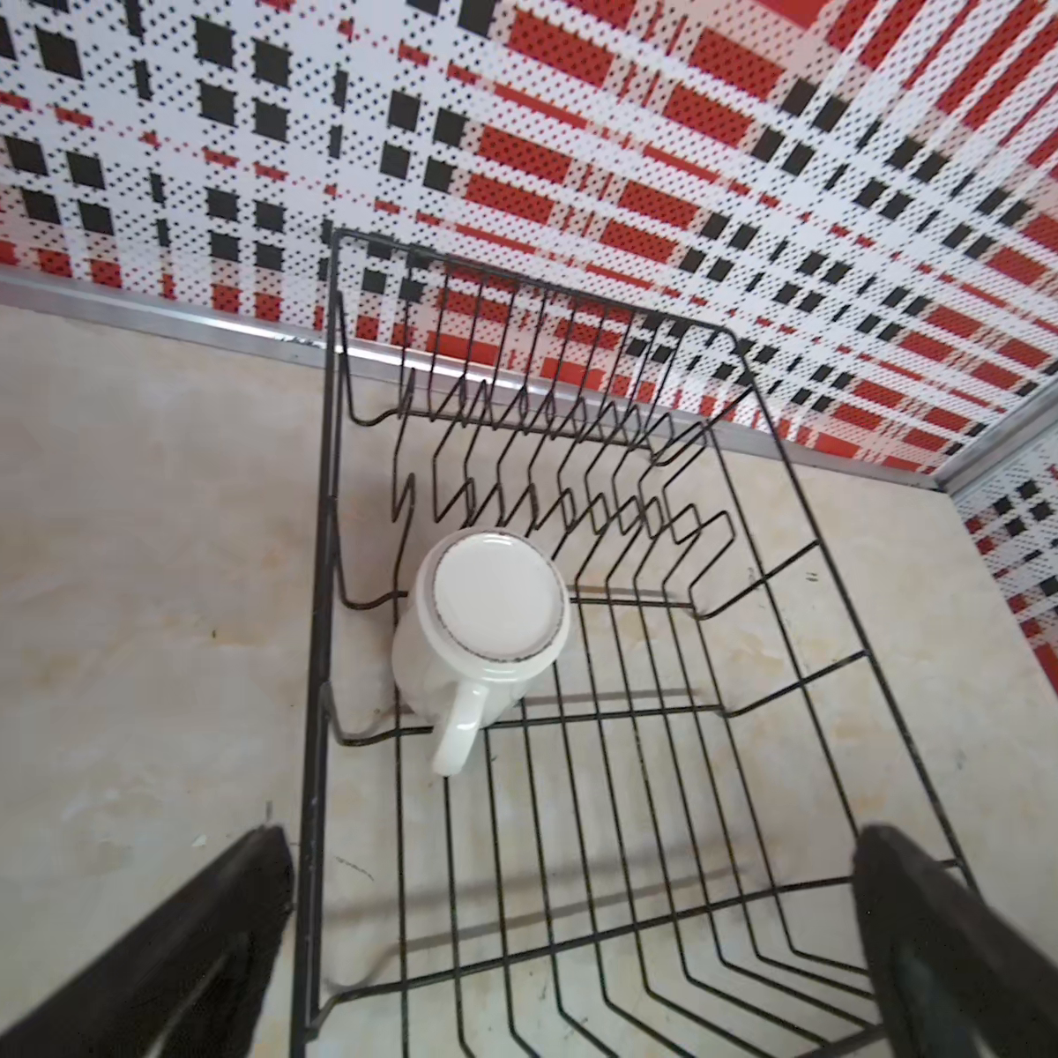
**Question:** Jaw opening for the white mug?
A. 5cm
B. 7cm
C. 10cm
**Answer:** B.

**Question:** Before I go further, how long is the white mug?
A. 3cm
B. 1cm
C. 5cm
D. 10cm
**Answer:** D.

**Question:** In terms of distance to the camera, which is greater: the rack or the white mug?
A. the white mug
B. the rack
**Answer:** B.

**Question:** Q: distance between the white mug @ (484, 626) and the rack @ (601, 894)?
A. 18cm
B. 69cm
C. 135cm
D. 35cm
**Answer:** A.

